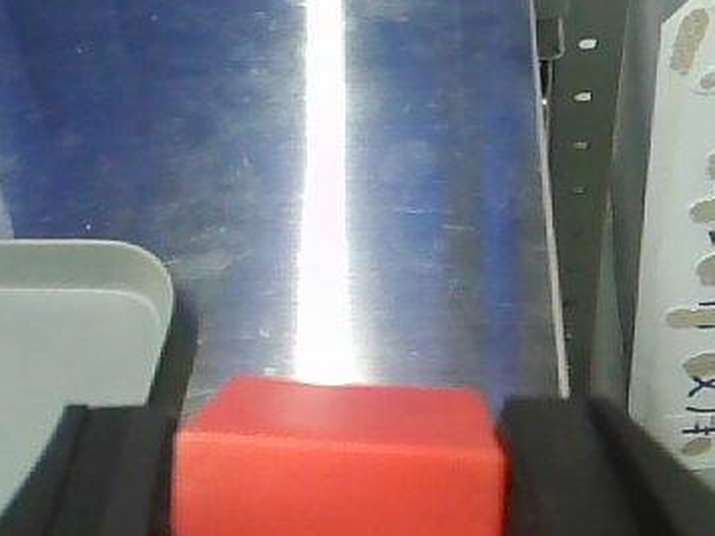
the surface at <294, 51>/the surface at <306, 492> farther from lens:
the surface at <294, 51>
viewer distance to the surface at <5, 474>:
31 centimetres
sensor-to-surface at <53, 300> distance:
35 centimetres
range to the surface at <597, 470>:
10 centimetres
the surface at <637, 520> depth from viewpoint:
9 centimetres
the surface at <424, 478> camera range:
10 centimetres
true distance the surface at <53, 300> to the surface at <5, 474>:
7 centimetres
